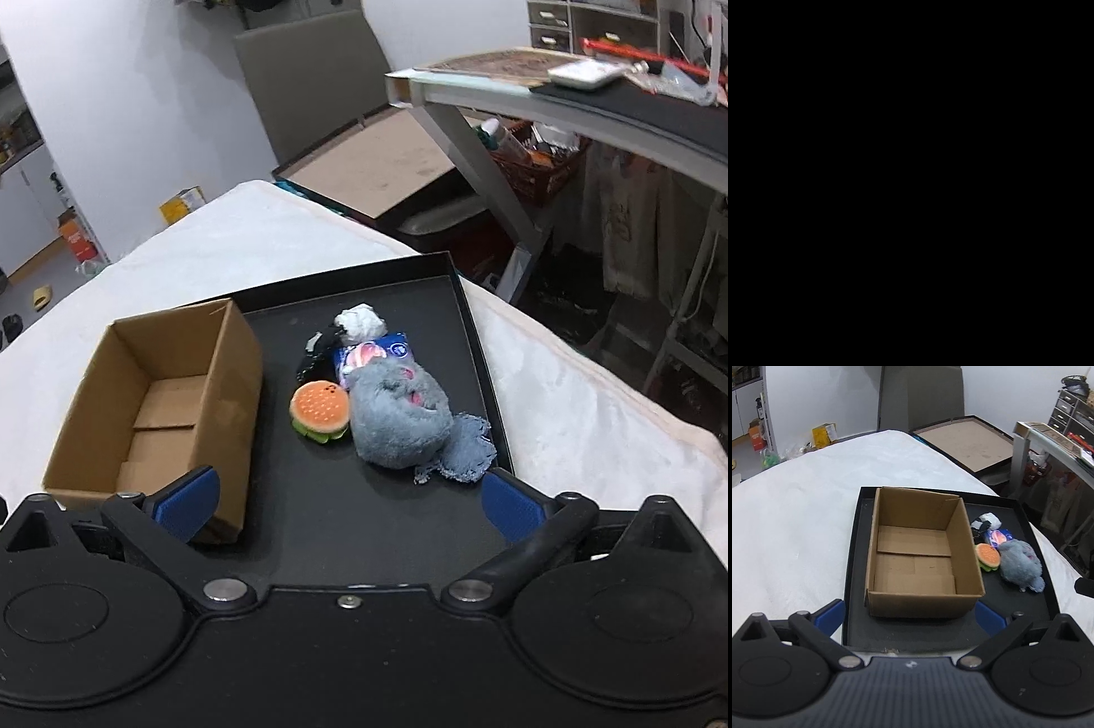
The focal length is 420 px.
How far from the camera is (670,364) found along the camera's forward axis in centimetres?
65.9

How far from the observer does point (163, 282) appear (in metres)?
0.59

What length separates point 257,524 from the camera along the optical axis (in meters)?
0.31

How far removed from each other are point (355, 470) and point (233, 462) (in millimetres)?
97

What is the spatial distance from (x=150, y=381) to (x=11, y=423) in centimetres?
30.7

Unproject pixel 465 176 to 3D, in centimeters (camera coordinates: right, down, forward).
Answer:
(14.2, -25.8, 52.5)

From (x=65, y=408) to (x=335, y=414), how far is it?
15.50 inches

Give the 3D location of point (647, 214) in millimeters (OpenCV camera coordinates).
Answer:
(410, -216, 474)

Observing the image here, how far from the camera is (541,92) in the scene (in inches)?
10.32

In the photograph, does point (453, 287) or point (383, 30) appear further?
point (383, 30)

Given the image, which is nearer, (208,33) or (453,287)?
(453,287)

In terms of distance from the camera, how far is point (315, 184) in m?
0.70

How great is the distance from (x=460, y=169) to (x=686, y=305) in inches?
15.77

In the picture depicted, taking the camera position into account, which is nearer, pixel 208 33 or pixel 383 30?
pixel 383 30

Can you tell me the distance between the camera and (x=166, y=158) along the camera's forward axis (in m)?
1.35

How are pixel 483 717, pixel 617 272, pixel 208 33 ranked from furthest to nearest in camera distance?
pixel 208 33 → pixel 617 272 → pixel 483 717

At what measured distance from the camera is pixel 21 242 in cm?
192.8

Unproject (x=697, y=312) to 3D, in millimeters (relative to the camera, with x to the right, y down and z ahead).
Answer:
(524, -82, 497)

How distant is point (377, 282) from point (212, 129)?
1400 millimetres

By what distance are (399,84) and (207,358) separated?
13.75 inches

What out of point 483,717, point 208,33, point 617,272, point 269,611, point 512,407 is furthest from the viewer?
point 208,33

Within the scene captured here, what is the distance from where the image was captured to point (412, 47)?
0.77 metres

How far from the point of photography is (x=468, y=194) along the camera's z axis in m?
0.62
